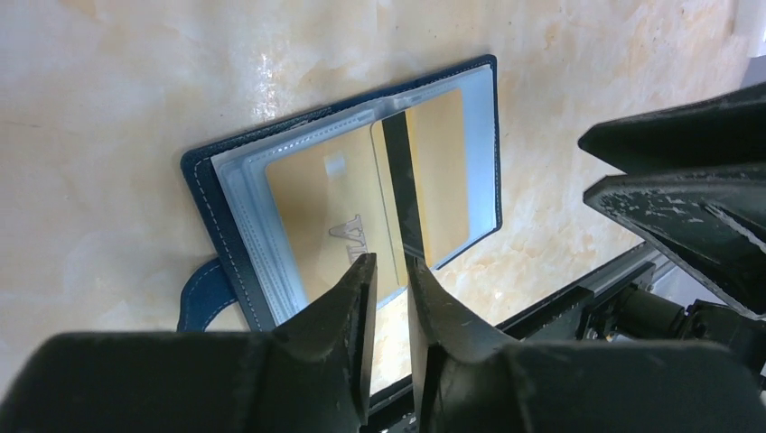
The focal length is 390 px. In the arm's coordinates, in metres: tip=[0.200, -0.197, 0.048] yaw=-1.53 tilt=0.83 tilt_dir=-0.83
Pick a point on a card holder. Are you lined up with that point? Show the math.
Card holder: pixel (365, 176)
Where the gripper would land, going straight down: (353, 245)
Gap right in the image ≈ 0.006 m
Gap up in the image ≈ 0.030 m
Image right, in the arm's axes = (cos(yaw), sin(yaw)) = (cos(-1.53), sin(-1.53)) = (0.041, -0.999)
Image up, in the arm's axes = (-sin(yaw), cos(yaw)) = (0.999, 0.041)
Move = gap right * image right + gap up * image up = 0.006 * (0.041, -0.999) + 0.030 * (0.999, 0.041) = (0.030, -0.005) m
Target = tip + move = (0.200, -0.197) + (0.030, -0.005) = (0.230, -0.202) m
Distance to move = sqrt(0.030^2 + (-0.005)^2) = 0.030 m
Lined up (within 0.02 m)? 0.030 >= 0.02, so no
